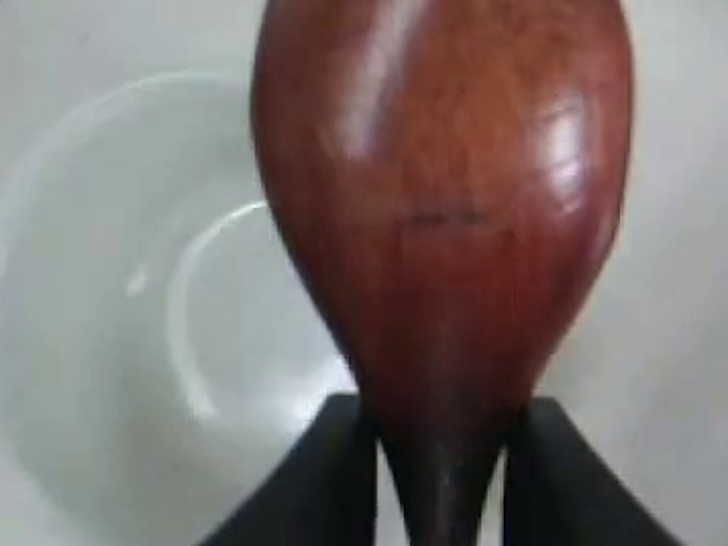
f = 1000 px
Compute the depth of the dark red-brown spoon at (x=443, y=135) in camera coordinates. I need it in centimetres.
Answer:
10.0 cm.
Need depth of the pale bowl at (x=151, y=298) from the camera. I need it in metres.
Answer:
Around 0.288 m.
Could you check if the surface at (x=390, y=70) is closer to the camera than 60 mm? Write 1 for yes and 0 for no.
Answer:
0
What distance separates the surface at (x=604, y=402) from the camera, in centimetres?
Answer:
Close to 26.2 cm.
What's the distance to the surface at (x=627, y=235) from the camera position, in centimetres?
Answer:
The surface at (x=627, y=235) sits about 25.9 cm away.
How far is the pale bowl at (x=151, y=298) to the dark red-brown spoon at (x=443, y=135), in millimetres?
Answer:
201 mm
